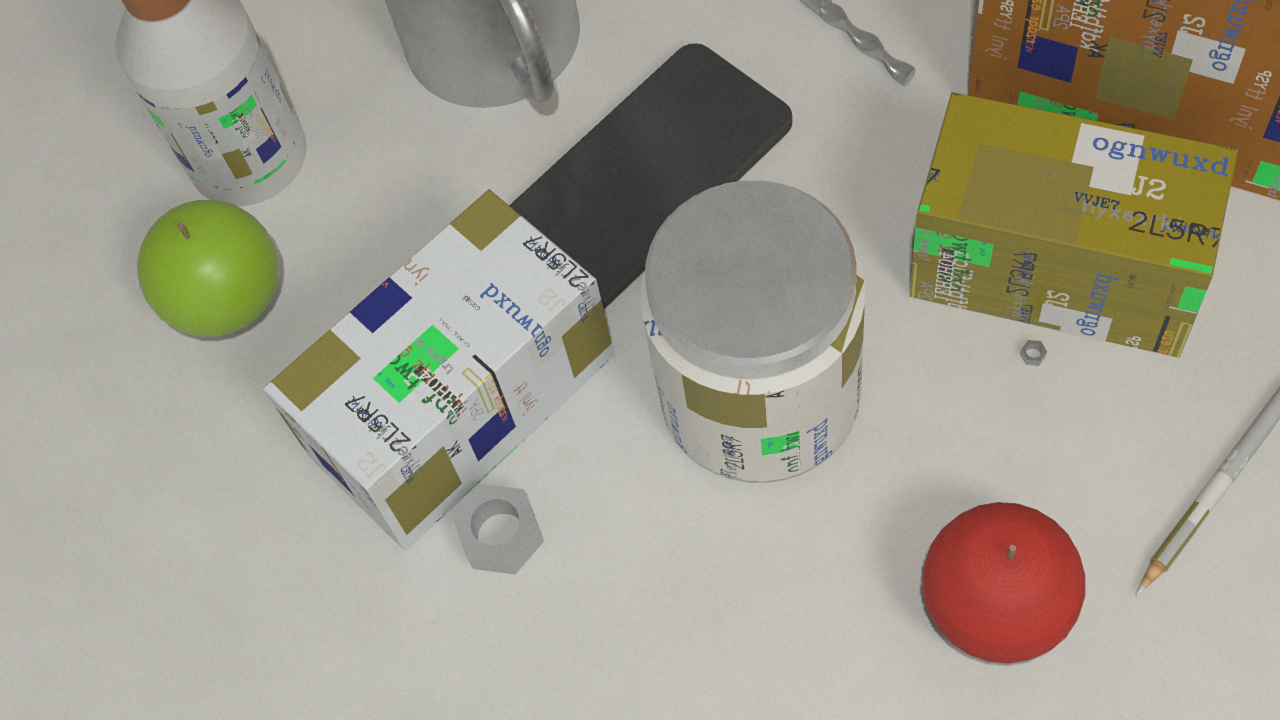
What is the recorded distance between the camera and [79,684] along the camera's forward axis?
0.729m

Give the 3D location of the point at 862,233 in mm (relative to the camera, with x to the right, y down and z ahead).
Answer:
(101, -57, 788)

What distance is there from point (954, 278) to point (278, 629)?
322 millimetres

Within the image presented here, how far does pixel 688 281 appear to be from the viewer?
0.658 m

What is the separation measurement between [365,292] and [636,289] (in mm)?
125

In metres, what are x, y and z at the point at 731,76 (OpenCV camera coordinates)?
(0.043, -0.134, 0.823)

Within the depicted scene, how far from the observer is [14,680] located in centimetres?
73.3

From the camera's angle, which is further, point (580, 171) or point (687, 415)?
point (580, 171)

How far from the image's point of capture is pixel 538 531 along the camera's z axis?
2.379ft

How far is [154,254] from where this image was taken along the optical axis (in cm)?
75.7

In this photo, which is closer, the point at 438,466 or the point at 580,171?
the point at 438,466

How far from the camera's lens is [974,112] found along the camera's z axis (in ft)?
2.376

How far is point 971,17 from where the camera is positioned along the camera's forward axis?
83.5cm

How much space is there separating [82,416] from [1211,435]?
494 millimetres

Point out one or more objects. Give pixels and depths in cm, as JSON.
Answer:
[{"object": "box", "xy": [445, 367], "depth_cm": 69.8}, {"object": "nut", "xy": [491, 506], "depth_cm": 73.6}]

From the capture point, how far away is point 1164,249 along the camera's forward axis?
0.688 meters

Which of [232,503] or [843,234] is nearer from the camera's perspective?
[843,234]

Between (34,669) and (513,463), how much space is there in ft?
0.718
